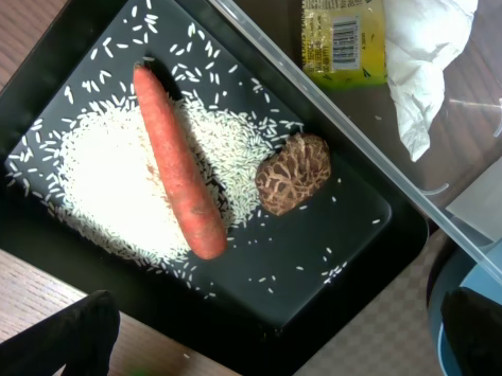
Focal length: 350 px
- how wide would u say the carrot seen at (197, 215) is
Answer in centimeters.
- 2.3 cm wide.
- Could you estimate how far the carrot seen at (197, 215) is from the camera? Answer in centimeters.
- Approximately 23.0 cm.
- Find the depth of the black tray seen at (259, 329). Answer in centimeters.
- It's roughly 30.9 cm from the lens.
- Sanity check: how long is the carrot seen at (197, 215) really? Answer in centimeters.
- 13.2 cm.
